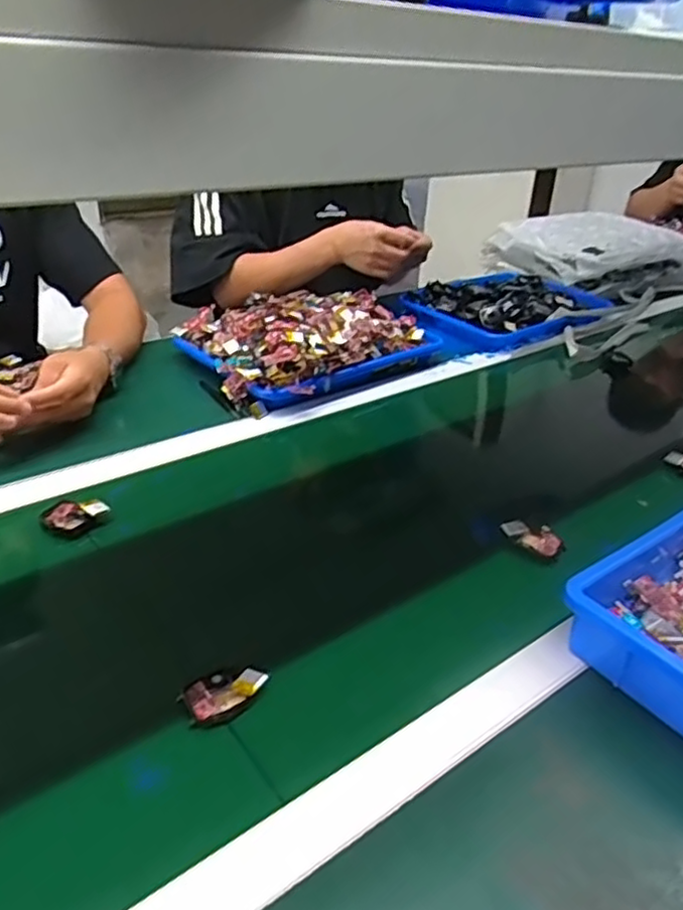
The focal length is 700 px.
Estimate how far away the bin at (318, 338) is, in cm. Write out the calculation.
Opposite edges: (192, 360), (417, 321)
Physical size ~ 32.3 cm
Size in pixels = sqrt((417 - 192)**2 + (360 - 321)**2) = 228 px
Depth = focal length * physical size / size in pixels = 700 * 32.3 / 228 = 99.2 cm
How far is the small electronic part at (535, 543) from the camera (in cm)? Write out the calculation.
Opposite edges: (502, 523), (557, 557)
Physical size ~ 6.3 cm
Size in pixels = sqrt((557 - 502)**2 + (557 - 523)**2) = 65 px
Depth = focal length * physical size / size in pixels = 700 * 6.3 / 65 = 67.8 cm
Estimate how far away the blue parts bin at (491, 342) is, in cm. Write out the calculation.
Opposite edges: (426, 332), (603, 298)
Physical size ~ 31.7 cm
Size in pixels = sqrt((603 - 426)**2 + (332 - 298)**2) = 180 px
Depth = focal length * physical size / size in pixels = 700 * 31.7 / 180 = 123.3 cm
